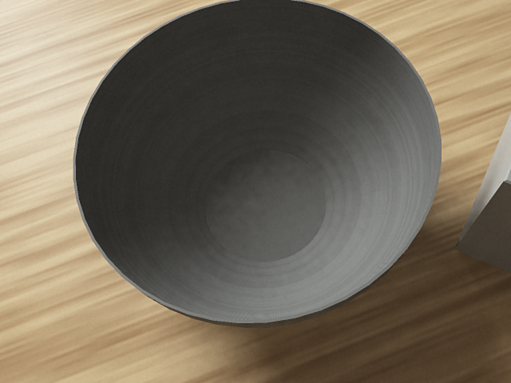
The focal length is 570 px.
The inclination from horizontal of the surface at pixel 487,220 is 90°.
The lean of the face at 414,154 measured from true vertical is 19°.
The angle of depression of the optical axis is 65°.
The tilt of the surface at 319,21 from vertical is 6°.
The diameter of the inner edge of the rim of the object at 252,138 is 16.4 centimeters.
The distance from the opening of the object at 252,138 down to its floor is 7.5 centimeters.
